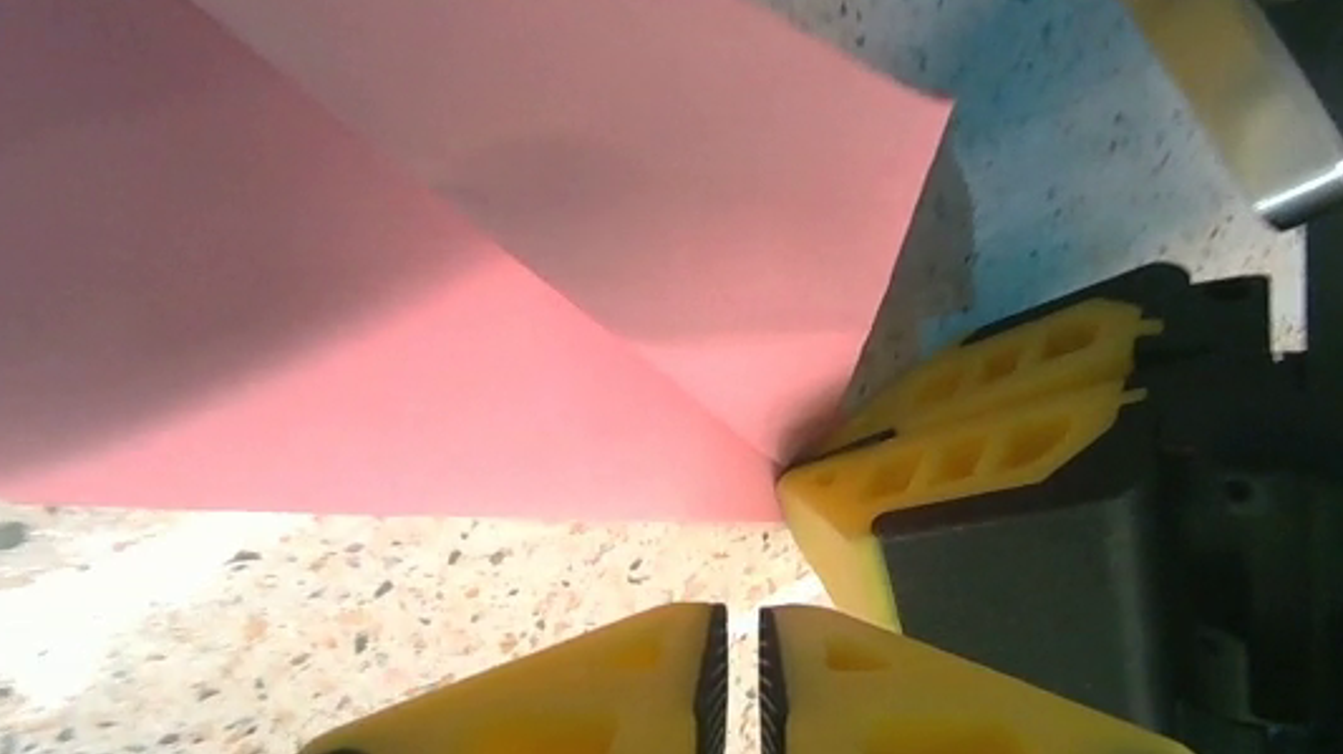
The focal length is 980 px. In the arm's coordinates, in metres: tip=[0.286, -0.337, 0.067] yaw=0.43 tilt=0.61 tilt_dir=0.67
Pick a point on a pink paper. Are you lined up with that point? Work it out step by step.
Pink paper: pixel (195, 303)
Spot straight below the gripper: (520, 425)
Gap right in the image ≈ -0.037 m
Gap up in the image ≈ 0.026 m
Image right, in the arm's axes = (cos(yaw), sin(yaw)) = (cos(0.43), sin(0.43)) = (0.909, 0.417)
Image up, in the arm's axes = (-sin(yaw), cos(yaw)) = (-0.417, 0.909)
Move = gap right · image right + gap up · image up = -0.037 · (0.909, 0.417) + 0.026 · (-0.417, 0.909) = (-0.044, 0.008) m
New position = tip + move = (0.286, -0.337) + (-0.044, 0.008) = (0.242, -0.329) m
Distance to move = √((-0.044)² + 0.008²) = 0.045 m
Lined up (within 0.02 m)? 0.045 ≥ 0.02, so no
